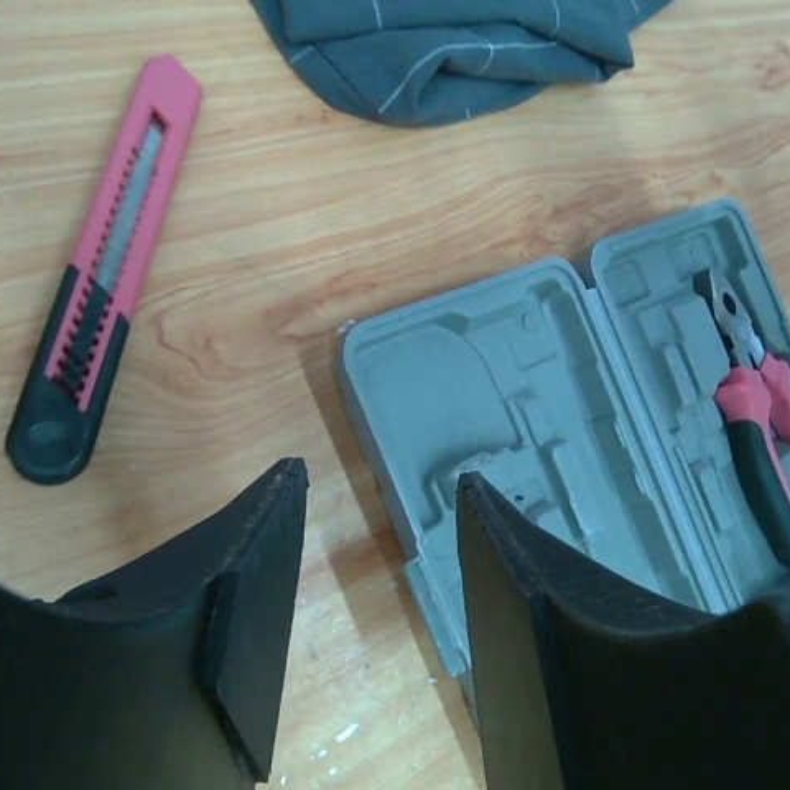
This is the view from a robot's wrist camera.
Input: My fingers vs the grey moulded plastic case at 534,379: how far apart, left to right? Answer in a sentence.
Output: The left/right displacement of the grey moulded plastic case at 534,379 relative to the tool tip is 6.5 cm to the right.
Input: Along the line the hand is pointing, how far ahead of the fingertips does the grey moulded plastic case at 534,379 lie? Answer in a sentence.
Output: Projected onto the approach axis, the distance from the fingertips to the grey moulded plastic case at 534,379 comes to 11.0 cm.
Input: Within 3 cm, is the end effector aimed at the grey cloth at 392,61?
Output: Yes
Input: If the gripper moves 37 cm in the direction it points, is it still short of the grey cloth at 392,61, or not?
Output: No
